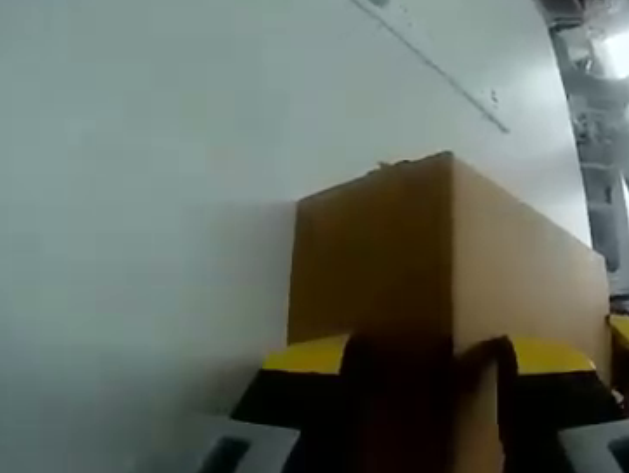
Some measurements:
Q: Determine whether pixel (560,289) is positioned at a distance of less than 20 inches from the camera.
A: yes
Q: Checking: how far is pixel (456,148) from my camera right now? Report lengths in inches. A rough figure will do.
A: 12
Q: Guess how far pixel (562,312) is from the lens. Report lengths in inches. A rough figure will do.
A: 7
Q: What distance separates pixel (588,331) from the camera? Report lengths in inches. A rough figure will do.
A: 8
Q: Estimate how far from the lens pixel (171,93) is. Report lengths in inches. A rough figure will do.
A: 6
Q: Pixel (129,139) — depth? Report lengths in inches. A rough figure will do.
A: 6
